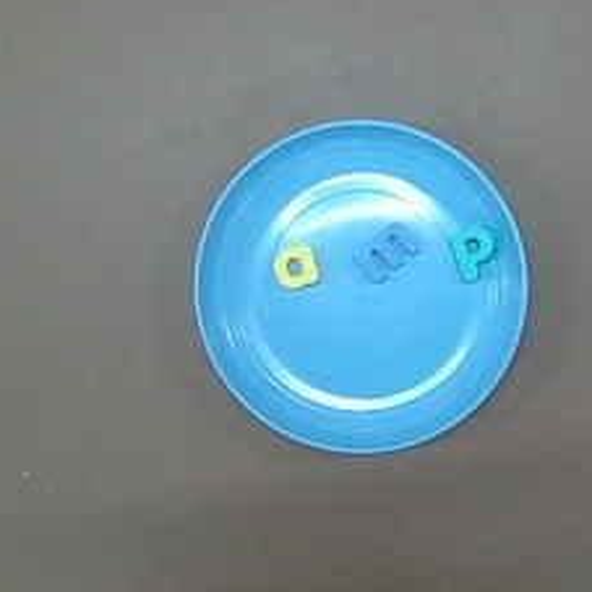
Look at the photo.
Query: Give your best guess for how wide the blue plate located at x=361, y=262 is.
Result: 19.7 centimeters
Query: Along the viewing direction, how far away is the blue plate located at x=361, y=262?
Result: 61.4 centimeters
